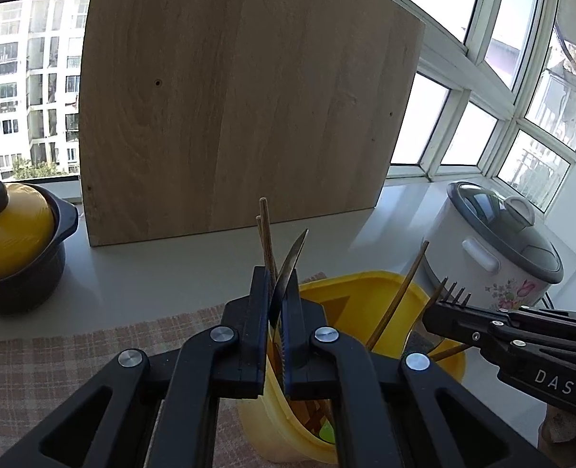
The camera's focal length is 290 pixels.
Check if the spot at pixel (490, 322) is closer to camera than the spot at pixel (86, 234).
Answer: Yep.
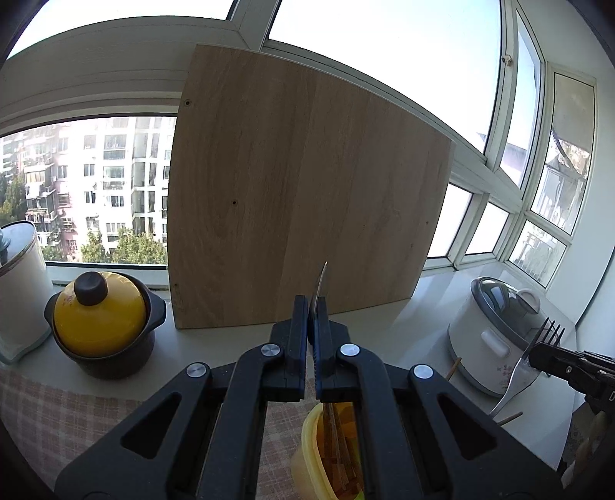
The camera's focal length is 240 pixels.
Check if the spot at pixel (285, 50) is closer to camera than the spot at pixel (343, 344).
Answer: Nope.
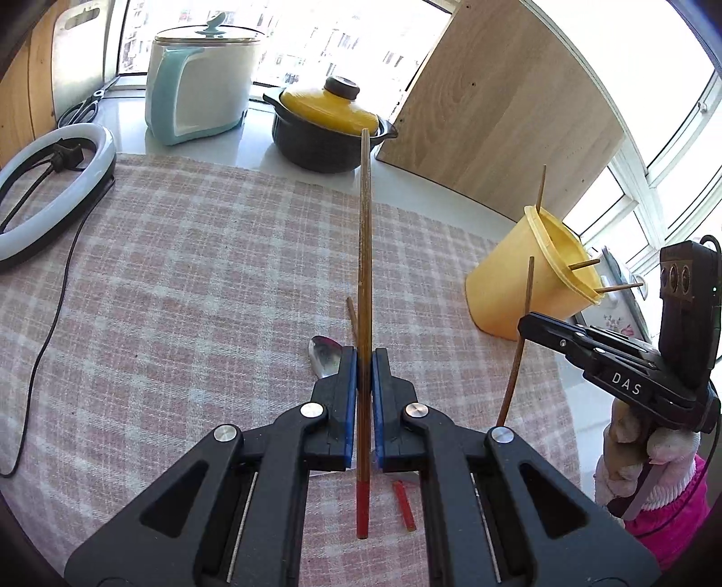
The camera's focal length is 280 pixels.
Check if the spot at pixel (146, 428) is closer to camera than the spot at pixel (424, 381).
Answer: Yep.
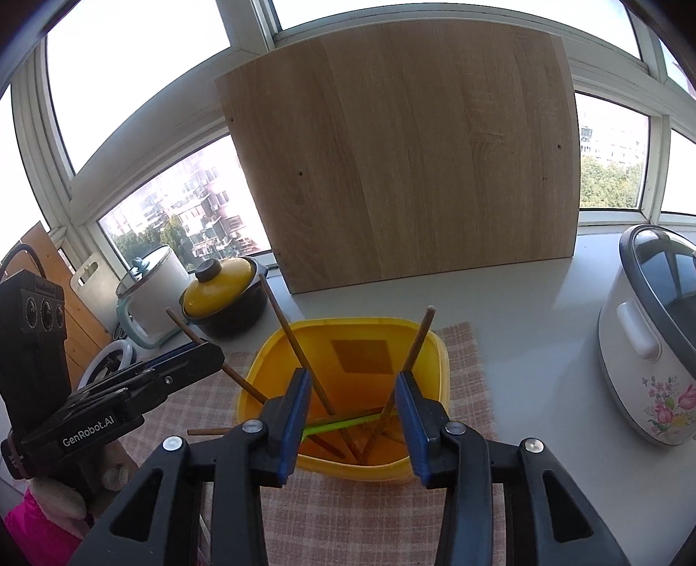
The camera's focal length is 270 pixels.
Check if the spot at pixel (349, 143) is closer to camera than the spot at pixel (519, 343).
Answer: Nope.
